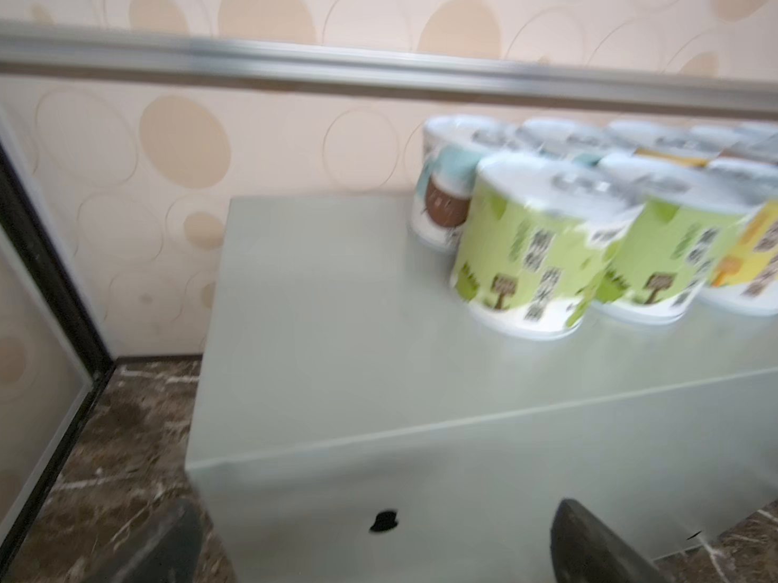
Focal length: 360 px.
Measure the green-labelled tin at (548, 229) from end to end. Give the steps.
Physical size ≈ 8.7 cm
Endpoints: (522, 337), (565, 162)
Size in the image = √((565 - 522)² + (337 - 162)²) = 180 px
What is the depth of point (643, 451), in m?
0.197
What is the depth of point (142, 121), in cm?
42.8
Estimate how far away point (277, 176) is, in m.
0.491
